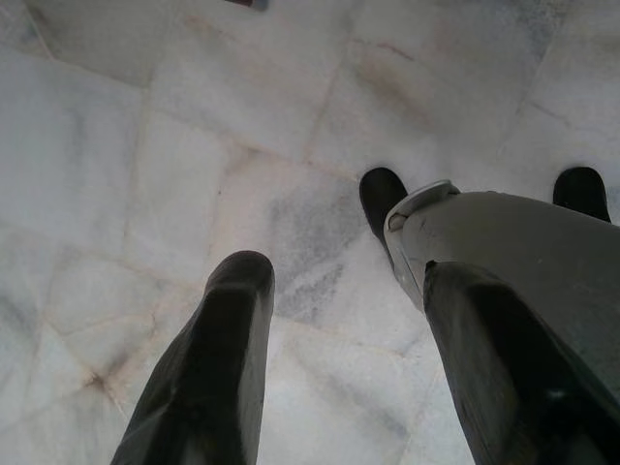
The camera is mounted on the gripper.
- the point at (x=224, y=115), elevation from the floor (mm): 0
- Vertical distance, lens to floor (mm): 642
